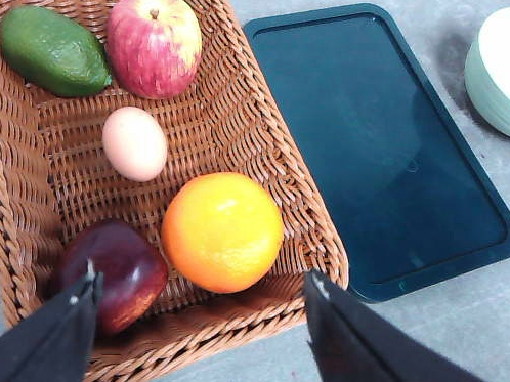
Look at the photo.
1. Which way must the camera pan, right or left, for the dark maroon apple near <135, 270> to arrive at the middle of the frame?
Left
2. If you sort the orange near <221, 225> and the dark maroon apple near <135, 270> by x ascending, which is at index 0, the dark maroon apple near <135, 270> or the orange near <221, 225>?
The dark maroon apple
